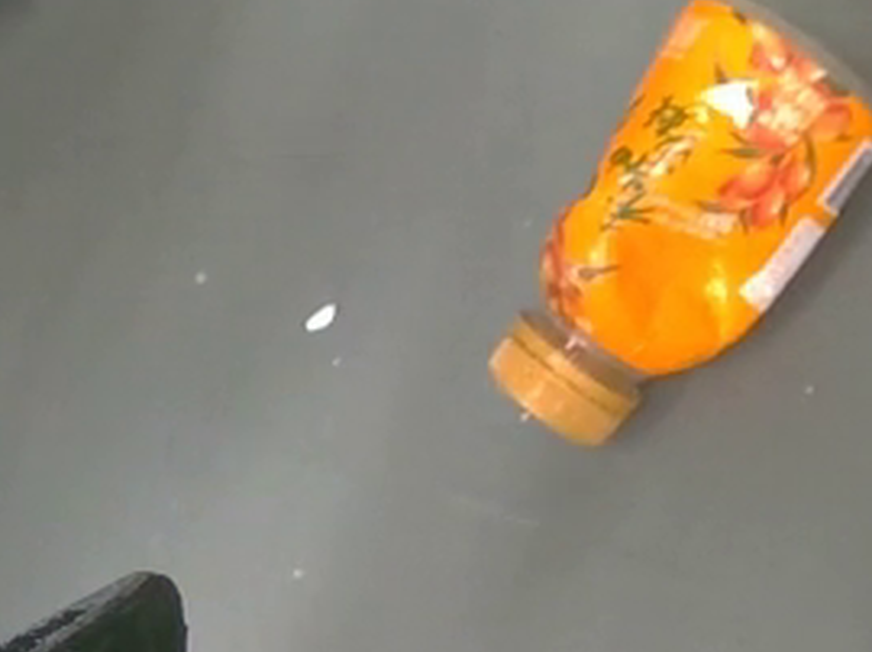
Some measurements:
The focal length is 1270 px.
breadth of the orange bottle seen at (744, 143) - 0.055 metres.
